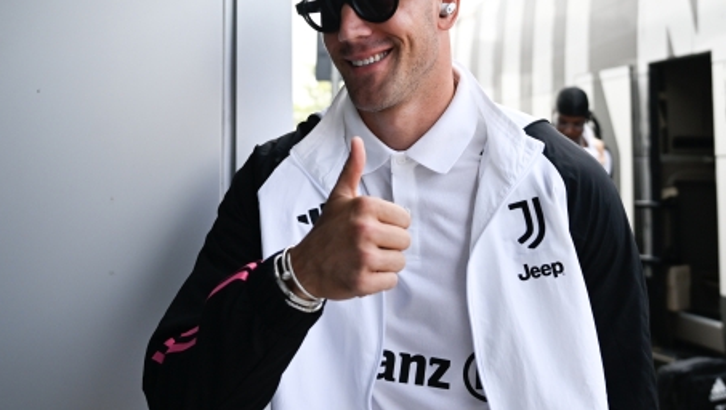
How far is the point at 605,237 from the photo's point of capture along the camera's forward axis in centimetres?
141

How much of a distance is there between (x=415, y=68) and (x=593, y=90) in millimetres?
4223

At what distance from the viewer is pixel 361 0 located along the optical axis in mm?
1429

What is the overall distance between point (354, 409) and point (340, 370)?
0.08m

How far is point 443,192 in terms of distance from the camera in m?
1.50

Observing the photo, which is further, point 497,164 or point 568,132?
point 568,132

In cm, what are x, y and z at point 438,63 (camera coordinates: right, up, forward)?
(16, 31, 158)

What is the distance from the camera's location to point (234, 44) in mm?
1672

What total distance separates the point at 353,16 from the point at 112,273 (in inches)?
29.2

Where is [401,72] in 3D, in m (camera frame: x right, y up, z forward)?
(0.08, 0.27, 1.48)

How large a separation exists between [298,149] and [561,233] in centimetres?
55

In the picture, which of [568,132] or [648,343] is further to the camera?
[568,132]

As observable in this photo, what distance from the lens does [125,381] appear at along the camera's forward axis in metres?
1.62

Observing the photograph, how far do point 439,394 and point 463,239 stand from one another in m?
0.30

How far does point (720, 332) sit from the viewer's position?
5.02m

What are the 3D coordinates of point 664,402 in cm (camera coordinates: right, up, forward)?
(168, -110, 413)

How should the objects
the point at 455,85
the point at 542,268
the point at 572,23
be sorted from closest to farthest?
the point at 542,268 < the point at 455,85 < the point at 572,23

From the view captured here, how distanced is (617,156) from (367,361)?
4386 millimetres

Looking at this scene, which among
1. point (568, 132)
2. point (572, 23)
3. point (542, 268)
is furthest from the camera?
point (572, 23)

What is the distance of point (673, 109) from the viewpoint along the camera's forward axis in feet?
17.1

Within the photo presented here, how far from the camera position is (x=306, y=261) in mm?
1109

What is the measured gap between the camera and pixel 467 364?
4.63ft
